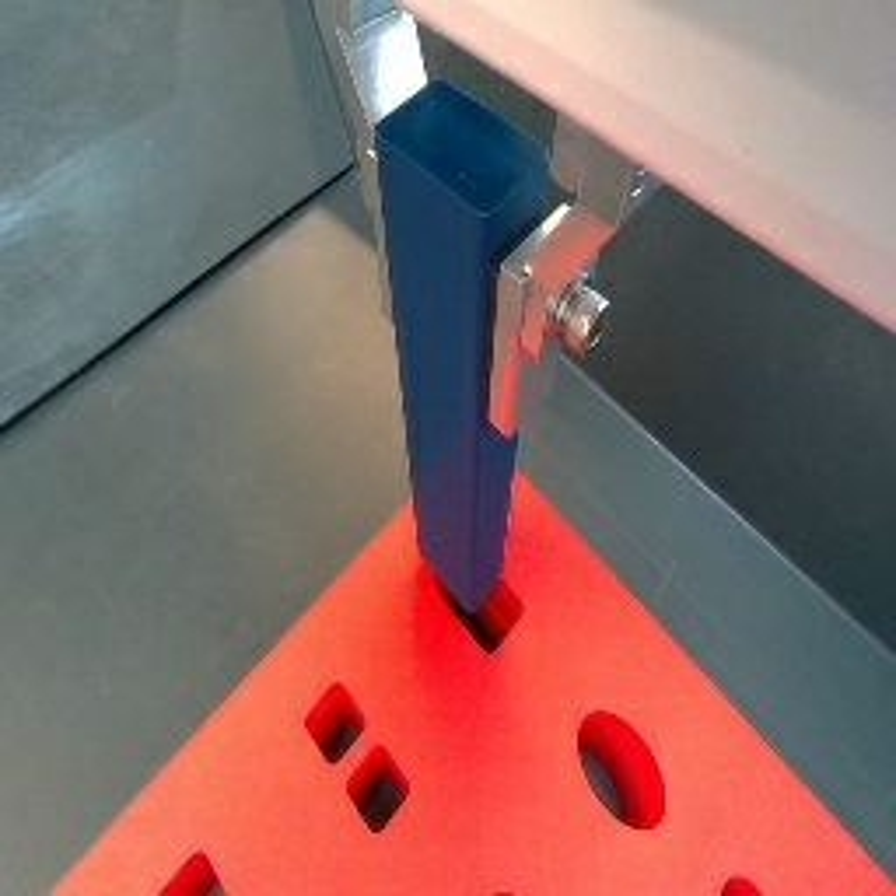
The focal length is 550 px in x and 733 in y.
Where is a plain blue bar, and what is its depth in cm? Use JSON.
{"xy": [463, 183], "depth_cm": 10.8}
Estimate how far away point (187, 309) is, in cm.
36.0
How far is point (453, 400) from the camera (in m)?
0.148
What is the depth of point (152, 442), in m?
0.317
